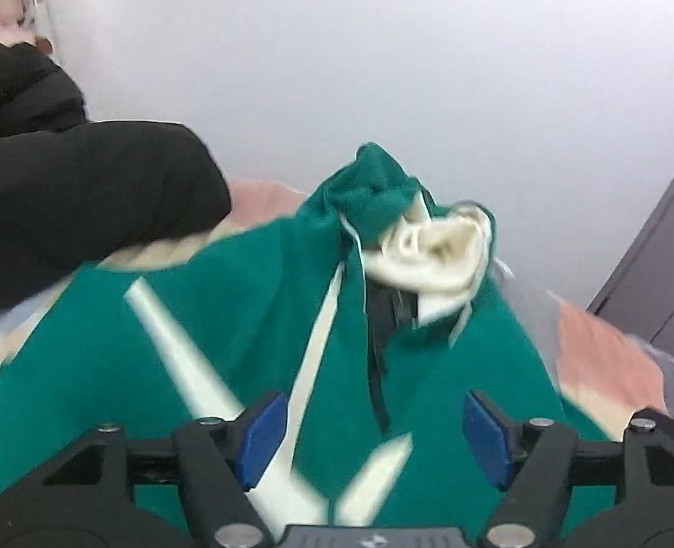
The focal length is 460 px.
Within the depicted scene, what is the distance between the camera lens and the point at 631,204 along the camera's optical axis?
1536 millimetres

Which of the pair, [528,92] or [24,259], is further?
[528,92]

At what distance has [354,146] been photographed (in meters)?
1.48

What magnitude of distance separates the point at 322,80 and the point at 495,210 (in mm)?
758

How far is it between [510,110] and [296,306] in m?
1.33

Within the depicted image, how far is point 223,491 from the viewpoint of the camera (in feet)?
0.24

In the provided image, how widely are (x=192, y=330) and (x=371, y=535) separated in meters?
0.23

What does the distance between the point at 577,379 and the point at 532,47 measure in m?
1.24

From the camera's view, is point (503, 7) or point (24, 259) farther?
point (503, 7)

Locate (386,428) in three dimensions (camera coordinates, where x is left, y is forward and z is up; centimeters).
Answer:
(-3.6, 32.9, -11.6)

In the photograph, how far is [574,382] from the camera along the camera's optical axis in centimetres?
47.1

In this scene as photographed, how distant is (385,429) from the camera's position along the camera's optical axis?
32.9 centimetres

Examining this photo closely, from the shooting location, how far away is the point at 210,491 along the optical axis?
7.3 centimetres

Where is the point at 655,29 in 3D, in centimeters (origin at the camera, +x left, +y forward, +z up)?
(-110.9, 117.5, 90.8)

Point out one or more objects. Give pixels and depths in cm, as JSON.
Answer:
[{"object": "black coat", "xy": [39, 214], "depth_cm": 31.7}, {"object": "green hoodie", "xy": [266, 337], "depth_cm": 32.7}]

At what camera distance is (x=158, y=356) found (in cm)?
23.6

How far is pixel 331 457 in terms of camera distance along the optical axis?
0.942 ft

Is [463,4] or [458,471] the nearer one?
[458,471]
